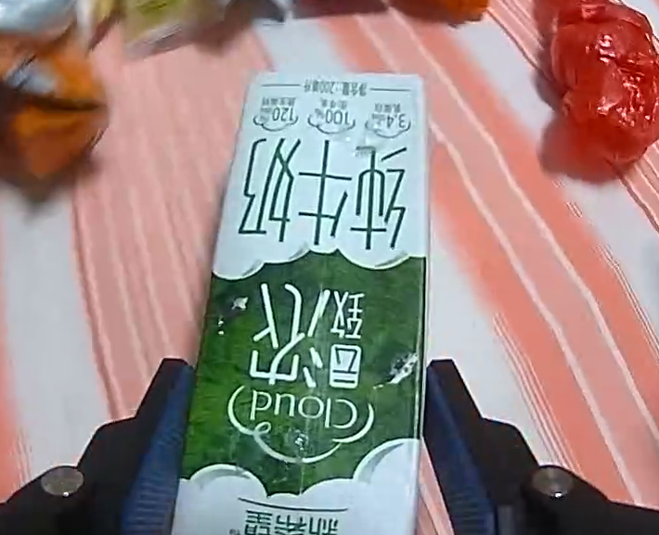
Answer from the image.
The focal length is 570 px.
**Question:** What's the z-distance of the point at [632, 180] from the camera?
A. 0.505 m B. 0.304 m C. 0.839 m D. 0.183 m
**Answer:** D. 0.183 m

**Question:** What's the camera's distance to the point at [425, 516]?
A. 0.015 m B. 0.031 m C. 0.063 m D. 0.128 m
**Answer:** D. 0.128 m

**Question:** How far apart are the point at [425, 516] and the point at [437, 368] in real space, point to point?
A. 0.025 m B. 0.045 m
**Answer:** B. 0.045 m

**Question:** What's the camera's distance to the point at [384, 458]?
A. 0.098 m B. 0.153 m C. 0.063 m
**Answer:** A. 0.098 m

**Question:** how far is it the point at [58, 38] to the point at [632, 180]
A. 0.095 m B. 0.414 m C. 0.198 m D. 0.045 m
**Answer:** C. 0.198 m

**Question:** What's the z-distance of the point at [94, 227] from the camera?
A. 0.077 m B. 0.157 m C. 0.321 m
**Answer:** B. 0.157 m

**Question:** how about the point at [437, 368], is it farther than 0.08 m from the camera
A. Yes B. No
**Answer:** A. Yes

